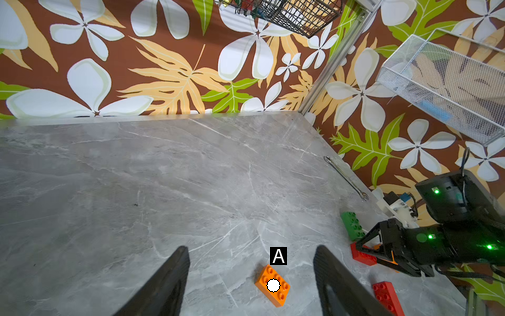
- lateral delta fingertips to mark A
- 3.6 cm right.
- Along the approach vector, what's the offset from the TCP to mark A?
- 10.3 cm.
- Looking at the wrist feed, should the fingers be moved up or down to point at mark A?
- Down.
